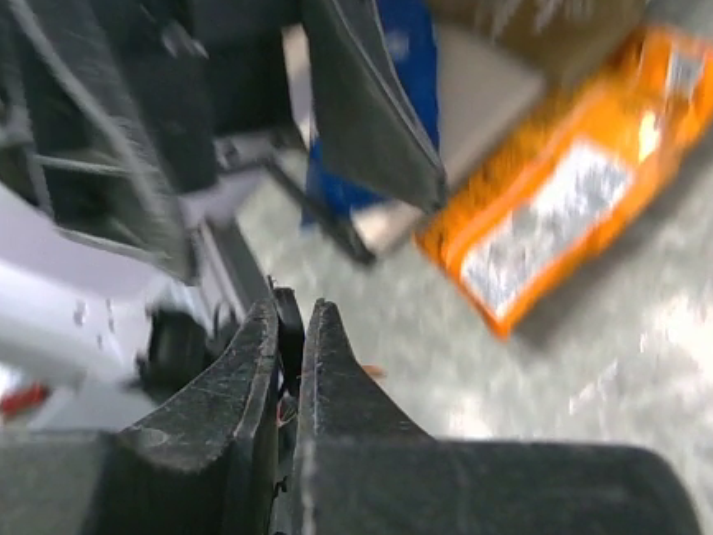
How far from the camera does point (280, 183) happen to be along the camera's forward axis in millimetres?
663

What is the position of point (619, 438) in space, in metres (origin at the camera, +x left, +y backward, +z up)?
(-0.175, -0.445, -0.114)

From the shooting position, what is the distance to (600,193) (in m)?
0.488

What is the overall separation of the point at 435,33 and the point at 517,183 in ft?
0.793

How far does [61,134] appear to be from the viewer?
0.624 ft

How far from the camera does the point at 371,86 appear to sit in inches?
7.60

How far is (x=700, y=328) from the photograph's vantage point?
44.3 centimetres

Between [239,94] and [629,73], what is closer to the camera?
[239,94]

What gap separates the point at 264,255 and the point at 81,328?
27.9cm

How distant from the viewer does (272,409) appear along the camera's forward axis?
0.087 meters

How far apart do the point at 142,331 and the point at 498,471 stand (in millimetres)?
594

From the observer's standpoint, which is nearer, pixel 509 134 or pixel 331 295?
pixel 509 134

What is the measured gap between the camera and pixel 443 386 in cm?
54.8

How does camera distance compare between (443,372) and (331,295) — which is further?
(331,295)

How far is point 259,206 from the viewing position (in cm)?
83.6

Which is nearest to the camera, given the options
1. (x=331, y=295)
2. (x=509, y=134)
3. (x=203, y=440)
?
(x=203, y=440)

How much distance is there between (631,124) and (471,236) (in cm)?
14.8

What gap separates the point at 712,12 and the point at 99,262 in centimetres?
76.1

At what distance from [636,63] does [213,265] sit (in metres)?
0.547

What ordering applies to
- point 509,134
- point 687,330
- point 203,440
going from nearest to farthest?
1. point 203,440
2. point 687,330
3. point 509,134

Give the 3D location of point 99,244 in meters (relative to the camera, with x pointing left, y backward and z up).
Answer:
(0.075, -0.186, 0.007)

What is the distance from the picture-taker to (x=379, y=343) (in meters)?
0.611

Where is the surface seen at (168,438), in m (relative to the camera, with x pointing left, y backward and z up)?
(0.021, -0.073, -0.019)
